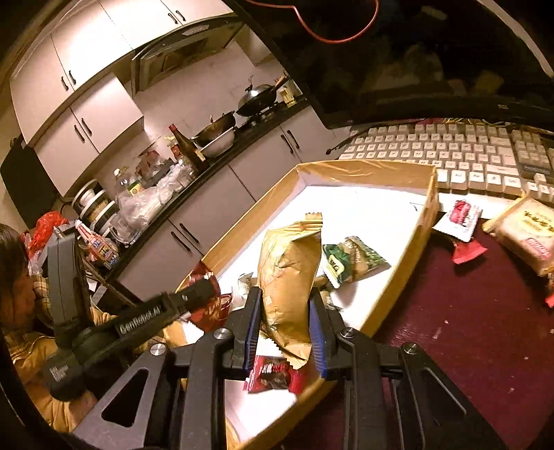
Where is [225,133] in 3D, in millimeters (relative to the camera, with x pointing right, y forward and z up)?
(-284, 956, 522)

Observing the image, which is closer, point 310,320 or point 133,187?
point 310,320

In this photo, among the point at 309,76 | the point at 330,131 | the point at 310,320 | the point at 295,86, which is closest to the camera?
the point at 310,320

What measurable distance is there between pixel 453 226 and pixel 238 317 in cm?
19.3

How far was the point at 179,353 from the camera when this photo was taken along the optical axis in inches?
2.75

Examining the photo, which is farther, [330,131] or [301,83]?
[330,131]

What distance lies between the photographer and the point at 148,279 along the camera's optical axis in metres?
0.842

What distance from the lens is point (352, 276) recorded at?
0.590ft

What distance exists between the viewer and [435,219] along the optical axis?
0.606 feet

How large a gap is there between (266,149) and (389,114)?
863mm

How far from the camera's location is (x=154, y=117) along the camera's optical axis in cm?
108.5

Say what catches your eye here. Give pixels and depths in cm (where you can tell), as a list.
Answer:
- cardboard box [427,215]: 15.5 cm
- pale biscuit pack [530,232]
- gold snack bag [291,279]: 10.8 cm
- keyboard [449,152]: 19.4 cm
- dark red desk [467,328]
- green snack packet [354,262]: 17.9 cm

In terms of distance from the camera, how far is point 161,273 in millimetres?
878

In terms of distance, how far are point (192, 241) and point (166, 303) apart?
89.4 centimetres

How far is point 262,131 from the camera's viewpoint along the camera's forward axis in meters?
1.036

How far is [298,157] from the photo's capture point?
3.914 ft

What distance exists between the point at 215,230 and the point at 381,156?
0.873 m

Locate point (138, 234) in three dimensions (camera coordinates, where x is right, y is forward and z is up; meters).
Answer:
(-0.657, 0.816, 0.014)
